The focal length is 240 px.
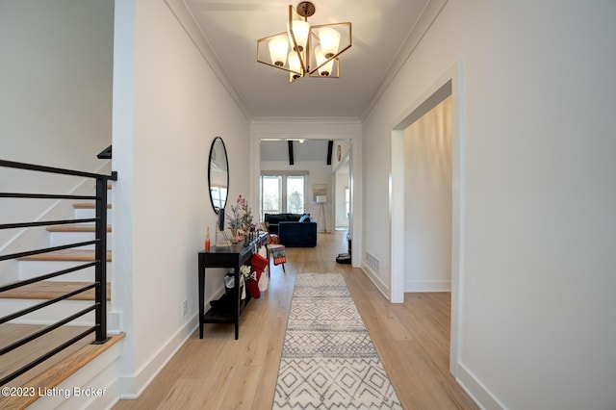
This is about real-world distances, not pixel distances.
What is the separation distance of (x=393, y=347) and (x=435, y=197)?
2116mm

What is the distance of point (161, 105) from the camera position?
5.74 ft

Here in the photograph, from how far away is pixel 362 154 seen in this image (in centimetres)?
462

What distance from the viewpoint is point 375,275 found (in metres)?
3.61

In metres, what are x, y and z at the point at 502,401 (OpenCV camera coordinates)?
(1.02, 1.03, 1.27)

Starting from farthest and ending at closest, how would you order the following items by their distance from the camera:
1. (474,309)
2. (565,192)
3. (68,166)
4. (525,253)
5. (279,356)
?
(68,166) > (279,356) > (474,309) > (525,253) > (565,192)

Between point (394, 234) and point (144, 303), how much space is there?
2.51 m

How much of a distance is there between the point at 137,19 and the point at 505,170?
7.56 feet

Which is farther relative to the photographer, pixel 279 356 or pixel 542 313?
pixel 279 356

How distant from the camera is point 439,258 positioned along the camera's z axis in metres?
3.32

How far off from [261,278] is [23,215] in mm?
2235

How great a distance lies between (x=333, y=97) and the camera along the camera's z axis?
3688 millimetres

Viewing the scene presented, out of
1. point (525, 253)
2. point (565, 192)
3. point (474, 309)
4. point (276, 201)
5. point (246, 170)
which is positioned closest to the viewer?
point (565, 192)

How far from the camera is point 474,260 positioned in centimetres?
149

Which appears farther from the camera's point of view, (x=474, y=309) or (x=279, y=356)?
(x=279, y=356)

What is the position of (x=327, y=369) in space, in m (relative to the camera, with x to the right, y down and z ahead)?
(0.14, 1.19, 1.76)

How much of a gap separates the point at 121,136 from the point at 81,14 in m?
2.11

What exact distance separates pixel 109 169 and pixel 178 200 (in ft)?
5.15

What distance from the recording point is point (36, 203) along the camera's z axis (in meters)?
2.19

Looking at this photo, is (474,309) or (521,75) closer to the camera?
(521,75)

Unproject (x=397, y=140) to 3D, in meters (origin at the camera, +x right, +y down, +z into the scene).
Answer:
(1.08, -0.79, 2.94)

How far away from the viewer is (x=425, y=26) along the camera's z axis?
2.05 meters

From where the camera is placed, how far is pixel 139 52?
1508mm
